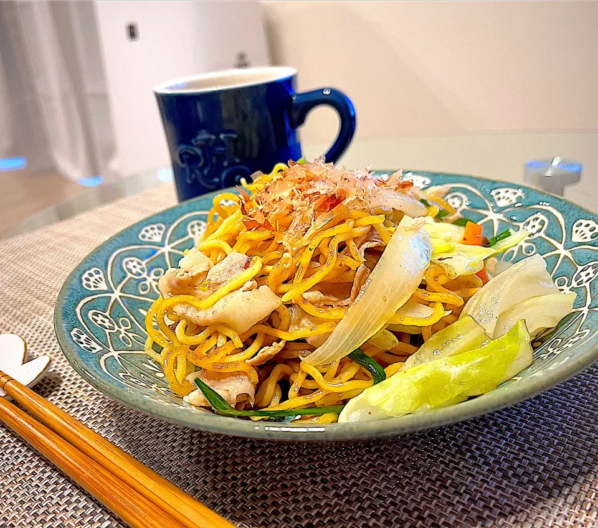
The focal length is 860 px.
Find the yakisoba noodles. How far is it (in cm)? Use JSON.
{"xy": [316, 291], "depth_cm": 35.2}
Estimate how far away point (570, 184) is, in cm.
52.7
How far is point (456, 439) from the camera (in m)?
0.31
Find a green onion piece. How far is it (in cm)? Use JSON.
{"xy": [265, 413], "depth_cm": 31.1}
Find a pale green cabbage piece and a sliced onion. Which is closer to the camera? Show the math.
Pale green cabbage piece: at (445, 380), depth: about 29.7 cm
Sliced onion: at (380, 291), depth: about 32.9 cm
Comparison: 29.7 < 32.9
Closer: pale green cabbage piece
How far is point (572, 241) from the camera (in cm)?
37.4
